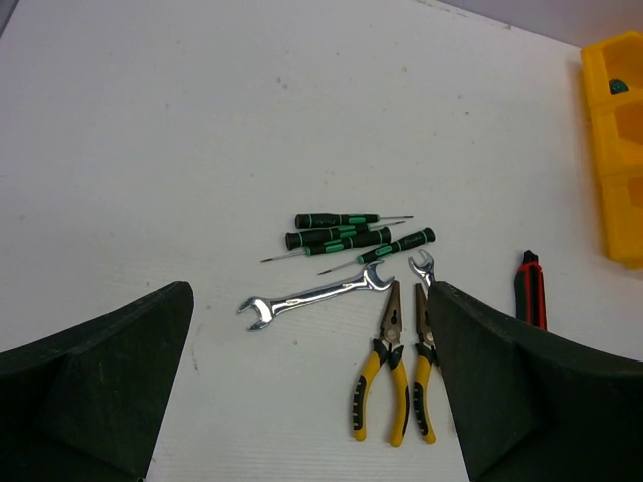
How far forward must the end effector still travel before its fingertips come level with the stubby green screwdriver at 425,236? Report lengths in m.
Roughly 0.212 meters.
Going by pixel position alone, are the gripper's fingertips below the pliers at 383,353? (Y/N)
N.
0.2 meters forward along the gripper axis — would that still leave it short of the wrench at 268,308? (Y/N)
N.
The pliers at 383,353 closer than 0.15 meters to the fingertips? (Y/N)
N.
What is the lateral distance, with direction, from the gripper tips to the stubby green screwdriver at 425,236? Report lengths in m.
Right 0.123 meters.
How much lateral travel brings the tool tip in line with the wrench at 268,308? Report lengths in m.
Left 0.049 meters.
